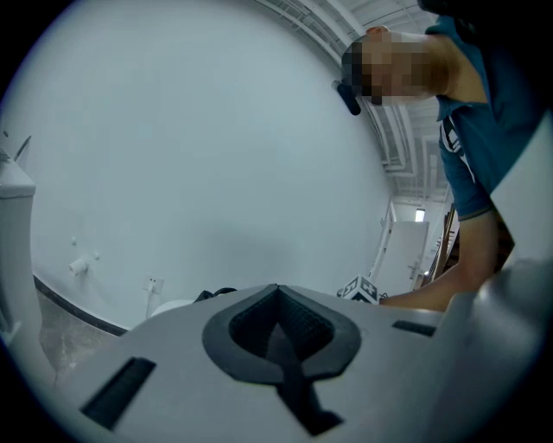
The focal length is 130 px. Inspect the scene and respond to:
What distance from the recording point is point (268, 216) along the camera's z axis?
65.1 cm

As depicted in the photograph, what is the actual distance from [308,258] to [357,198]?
2.521ft

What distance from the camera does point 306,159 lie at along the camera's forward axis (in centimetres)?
72.7

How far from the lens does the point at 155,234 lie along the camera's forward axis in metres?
0.403

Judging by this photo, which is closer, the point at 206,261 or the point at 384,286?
the point at 206,261

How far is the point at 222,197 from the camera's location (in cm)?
52.5

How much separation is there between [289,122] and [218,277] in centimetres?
89.3

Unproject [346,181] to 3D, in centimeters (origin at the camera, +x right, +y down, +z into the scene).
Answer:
(57.1, -32.7, 97.7)

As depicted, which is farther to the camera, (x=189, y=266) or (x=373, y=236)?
(x=373, y=236)

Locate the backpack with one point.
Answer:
[207, 296]

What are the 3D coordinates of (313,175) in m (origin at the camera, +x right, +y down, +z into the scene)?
(0.228, -0.285, 0.772)

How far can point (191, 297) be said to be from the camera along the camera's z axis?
494mm

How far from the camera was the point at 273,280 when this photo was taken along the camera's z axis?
724 millimetres

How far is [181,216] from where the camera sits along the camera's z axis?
45.1 centimetres

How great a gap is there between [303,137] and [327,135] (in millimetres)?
256

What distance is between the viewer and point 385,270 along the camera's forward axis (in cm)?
198.9

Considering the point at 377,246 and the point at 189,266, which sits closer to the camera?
the point at 189,266

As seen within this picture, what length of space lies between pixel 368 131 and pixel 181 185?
1.846 meters
